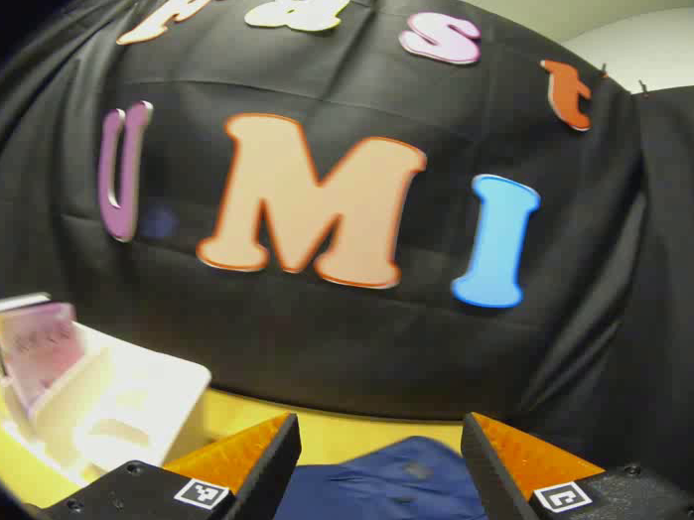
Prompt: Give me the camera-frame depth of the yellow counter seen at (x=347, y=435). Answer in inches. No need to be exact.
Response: 21

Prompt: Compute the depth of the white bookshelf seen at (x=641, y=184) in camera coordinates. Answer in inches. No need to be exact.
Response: not found

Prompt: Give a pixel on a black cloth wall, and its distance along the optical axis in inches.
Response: (x=366, y=345), 23 inches

